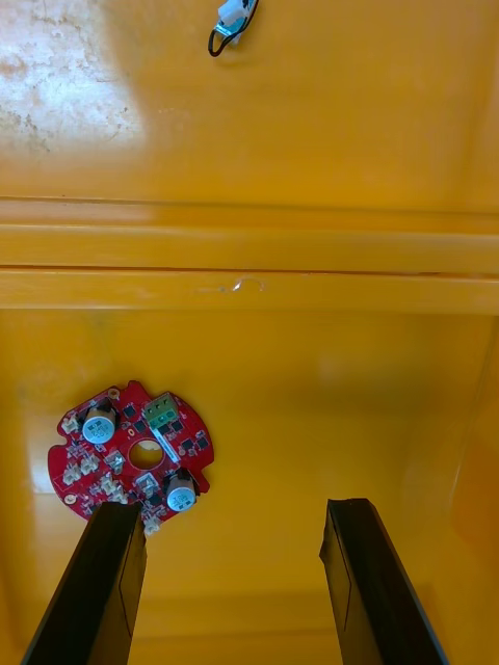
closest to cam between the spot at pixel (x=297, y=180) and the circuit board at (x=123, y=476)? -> The spot at pixel (x=297, y=180).
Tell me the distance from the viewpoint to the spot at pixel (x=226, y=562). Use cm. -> 27.8 centimeters.
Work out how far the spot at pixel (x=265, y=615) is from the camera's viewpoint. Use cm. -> 29.7 centimeters.
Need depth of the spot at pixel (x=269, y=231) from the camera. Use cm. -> 14.6 centimeters.
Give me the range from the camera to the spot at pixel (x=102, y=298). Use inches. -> 5.8 inches.
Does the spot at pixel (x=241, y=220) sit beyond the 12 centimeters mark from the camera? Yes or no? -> Yes.
